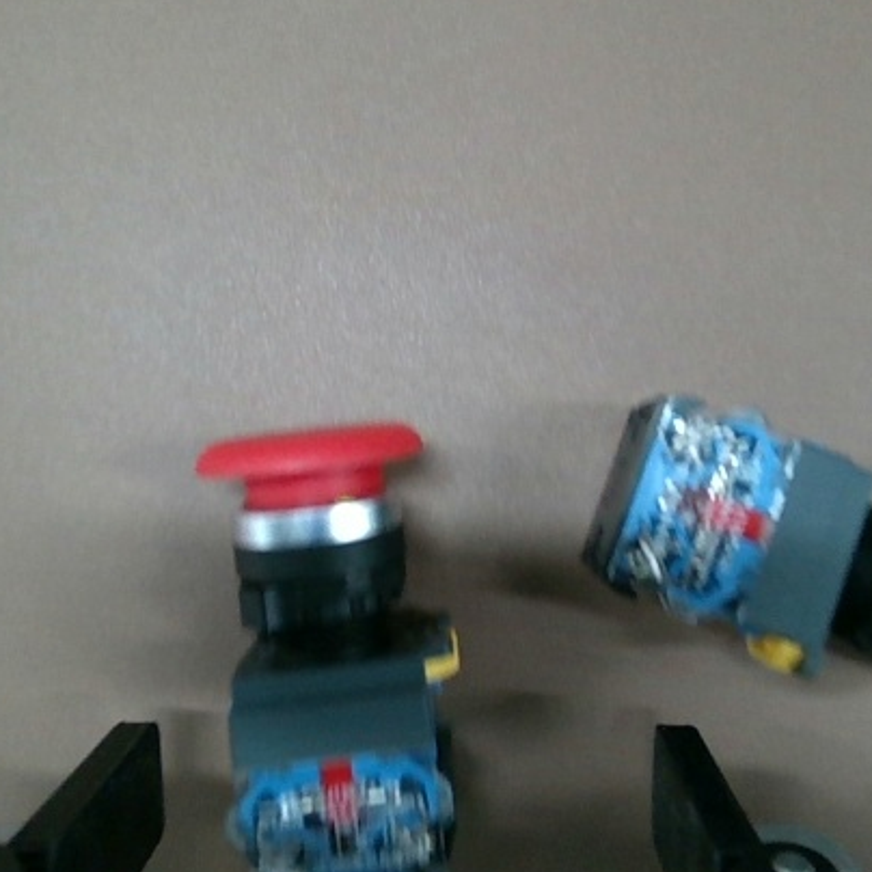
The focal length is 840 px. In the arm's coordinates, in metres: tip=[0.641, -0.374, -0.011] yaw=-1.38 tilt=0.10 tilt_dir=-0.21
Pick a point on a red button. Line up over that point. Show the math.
Red button: at (331, 657)
Going straight down, the gripper lands at: (409, 744)
Gap right in the image: about -0.013 m
Gap up in the image: about 0.024 m
Image right, in the arm's axes = (cos(yaw), sin(yaw)) = (cos(-1.38), sin(-1.38)) = (0.190, -0.982)
Image up, in the arm's axes = (-sin(yaw), cos(yaw)) = (0.982, 0.190)
Move = gap right * image right + gap up * image up = -0.013 * (0.190, -0.982) + 0.024 * (0.982, 0.190) = (0.021, 0.017) m
Target = tip + move = (0.641, -0.374) + (0.021, 0.017) = (0.662, -0.357) m
Distance to move = sqrt(0.021^2 + 0.017^2) = 0.027 m
Lined up before the move (within 0.02 m)? 0.027 >= 0.02, so no
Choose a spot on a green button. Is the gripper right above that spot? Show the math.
Green button: at (823, 560)
Going straight down, the gripper lands at: (409, 744)
Gap right in the image: about 0.073 m
Gap up in the image: about 0.038 m
Image right, in the arm's axes = (cos(yaw), sin(yaw)) = (cos(-1.38), sin(-1.38)) = (0.190, -0.982)
Image up, in the arm's axes = (-sin(yaw), cos(yaw)) = (0.982, 0.190)
Move = gap right * image right + gap up * image up = 0.073 * (0.190, -0.982) + 0.038 * (0.982, 0.190) = (0.051, -0.064) m
Target = tip + move = (0.641, -0.374) + (0.051, -0.064) = (0.692, -0.438) m
Distance to move = sqrt(0.051^2 + (-0.064)^2) = 0.082 m
Lined up (within 0.02 m)? 0.082 >= 0.02, so no
